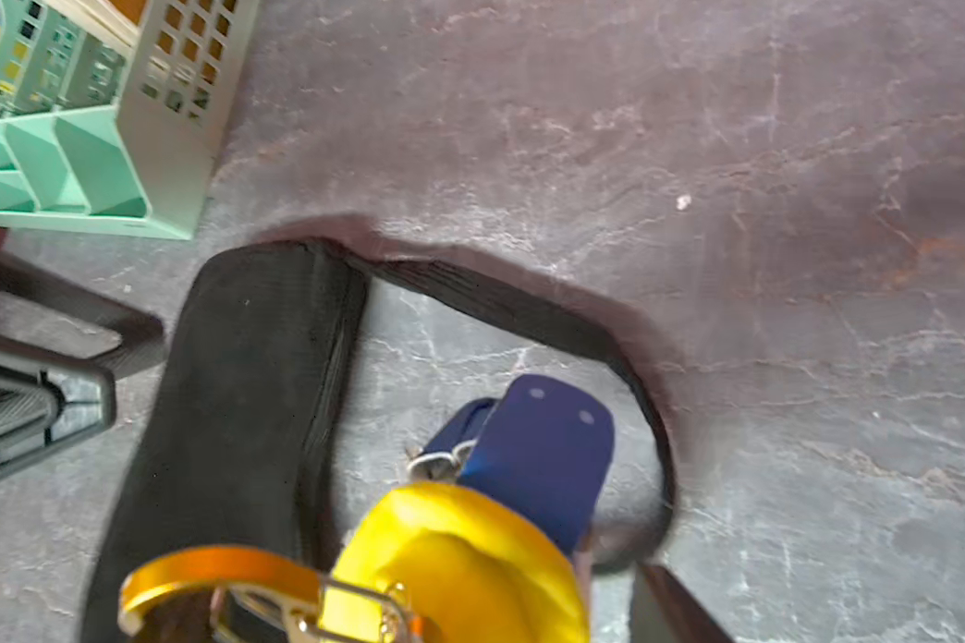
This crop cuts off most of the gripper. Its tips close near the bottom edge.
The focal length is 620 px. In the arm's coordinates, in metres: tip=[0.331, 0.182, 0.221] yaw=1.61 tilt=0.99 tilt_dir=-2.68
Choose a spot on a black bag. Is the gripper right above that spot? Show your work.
Black bag: at (227, 476)
Going straight down, the gripper lands at: (528, 588)
Gap right in the picture ≈ -0.236 m
Gap up in the picture ≈ 0.036 m
Picture right, in the arm's axes = (cos(yaw), sin(yaw)) = (cos(1.61), sin(1.61)) = (-0.039, 0.999)
Picture up, in the arm's axes = (-sin(yaw), cos(yaw)) = (-0.999, -0.039)
Move = gap right × picture right + gap up × picture up = -0.236 × (-0.039, 0.999) + 0.036 × (-0.999, -0.039) = (-0.027, -0.237) m
Target = tip + move = (0.331, 0.182) + (-0.027, -0.237) = (0.304, -0.055) m
Length of the move = √((-0.027)² + (-0.237)²) = 0.239 m
Lined up (within 0.02 m)? 0.239 ≥ 0.02, so no
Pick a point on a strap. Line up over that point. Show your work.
Strap: at (468, 291)
Going straight down, the gripper lands at: (528, 588)
Gap right in the picture ≈ -0.092 m
Gap up in the picture ≈ 0.125 m
Picture right, in the arm's axes = (cos(yaw), sin(yaw)) = (cos(1.61), sin(1.61)) = (-0.039, 0.999)
Picture up, in the arm's axes = (-sin(yaw), cos(yaw)) = (-0.999, -0.039)
Move = gap right × picture right + gap up × picture up = -0.092 × (-0.039, 0.999) + 0.125 × (-0.999, -0.039) = (-0.121, -0.097) m
Target = tip + move = (0.331, 0.182) + (-0.121, -0.097) = (0.210, 0.085) m
Length of the move = √((-0.121)² + (-0.097)²) = 0.155 m
Lined up before the move (within 0.02 m)? 0.155 ≥ 0.02, so no
